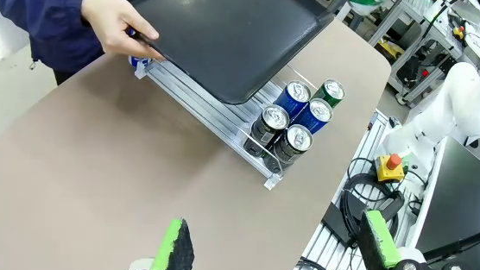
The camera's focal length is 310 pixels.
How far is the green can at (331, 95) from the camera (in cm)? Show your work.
Real span: about 4.5 cm
Edge pixels: (321, 87), (338, 101)
Span in the image = sqrt((338 - 321)^2 + (101 - 87)^2) = 22 px
Distance = focal length * real span / span in the image = 310 * 4.5 / 22 = 63.4 cm
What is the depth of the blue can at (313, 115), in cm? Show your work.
Real span: about 5.0 cm
Edge pixels: (304, 108), (324, 125)
Span in the image = sqrt((324 - 304)^2 + (125 - 108)^2) = 26 px
Distance = focal length * real span / span in the image = 310 * 5.0 / 26 = 59.6 cm
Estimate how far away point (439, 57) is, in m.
2.200
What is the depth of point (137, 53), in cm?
43.7
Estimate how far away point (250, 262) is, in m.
0.535
